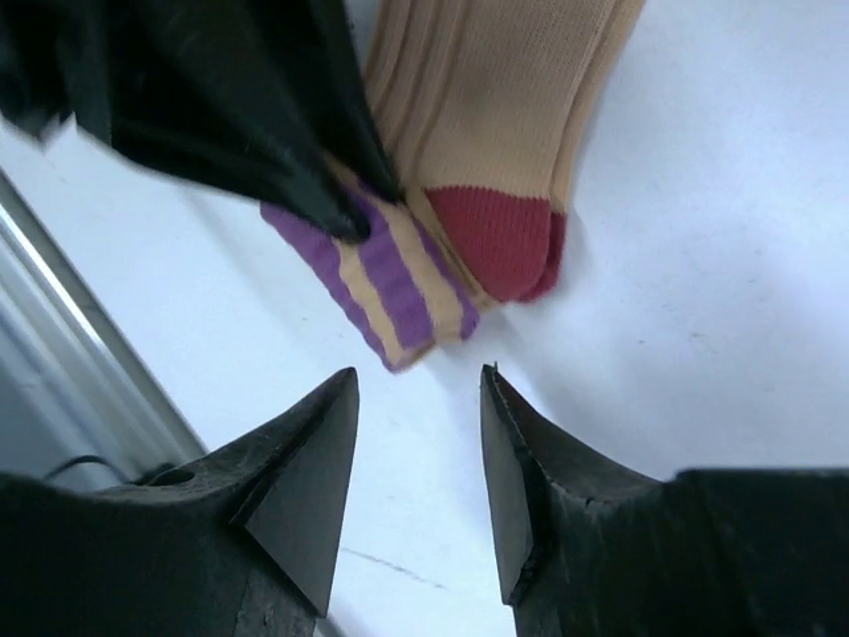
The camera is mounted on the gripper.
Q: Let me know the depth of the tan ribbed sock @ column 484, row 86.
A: About 0.174 meters
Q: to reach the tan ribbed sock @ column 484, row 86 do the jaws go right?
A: Yes
